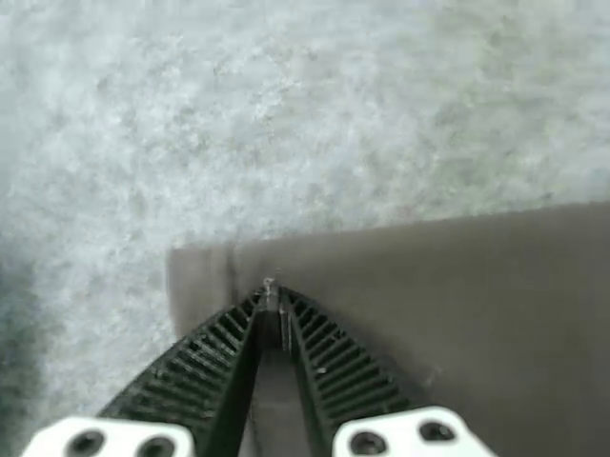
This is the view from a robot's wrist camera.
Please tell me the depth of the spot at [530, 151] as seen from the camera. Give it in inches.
5.2 inches.
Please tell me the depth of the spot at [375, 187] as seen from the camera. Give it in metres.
It's 0.131 metres away.
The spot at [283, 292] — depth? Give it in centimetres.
It's about 12.1 centimetres away.
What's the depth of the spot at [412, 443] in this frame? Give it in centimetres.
Estimated at 7.0 centimetres.
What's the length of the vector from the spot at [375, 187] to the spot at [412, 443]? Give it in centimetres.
They're about 7.7 centimetres apart.
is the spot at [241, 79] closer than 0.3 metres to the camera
Yep.
